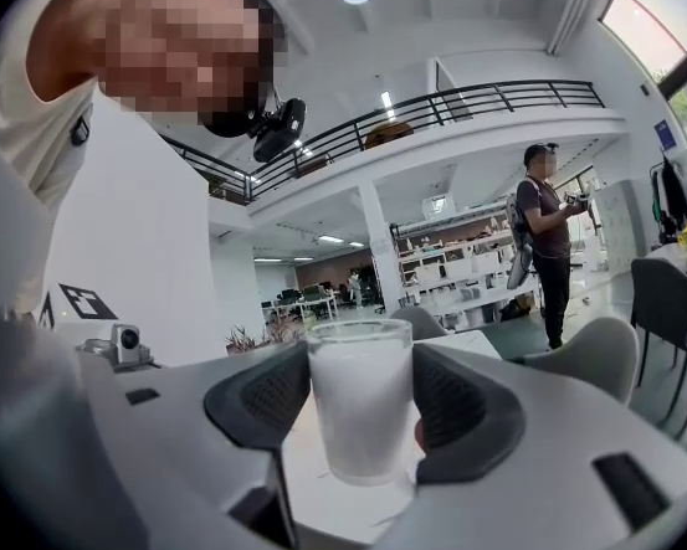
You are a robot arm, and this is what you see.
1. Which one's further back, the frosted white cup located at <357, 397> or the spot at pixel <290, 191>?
the spot at pixel <290, 191>
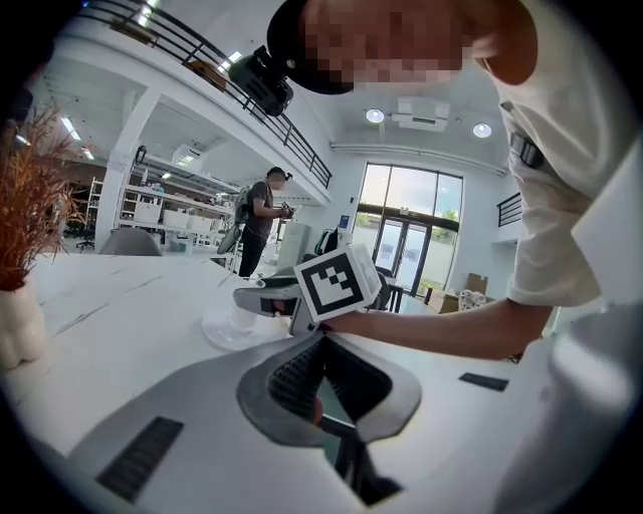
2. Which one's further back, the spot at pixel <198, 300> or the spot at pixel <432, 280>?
the spot at pixel <432, 280>
